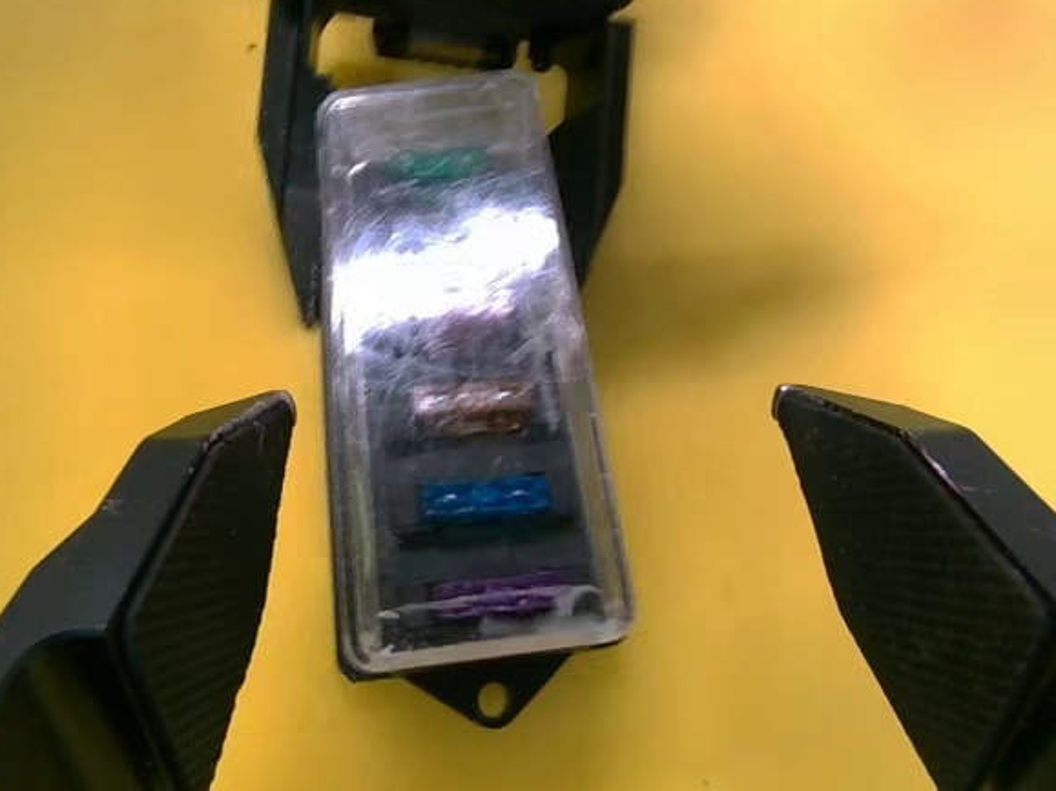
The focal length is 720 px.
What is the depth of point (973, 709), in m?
0.065
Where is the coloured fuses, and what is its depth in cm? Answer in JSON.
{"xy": [476, 500], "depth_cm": 11.3}
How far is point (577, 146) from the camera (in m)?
0.165
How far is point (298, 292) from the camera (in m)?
0.158
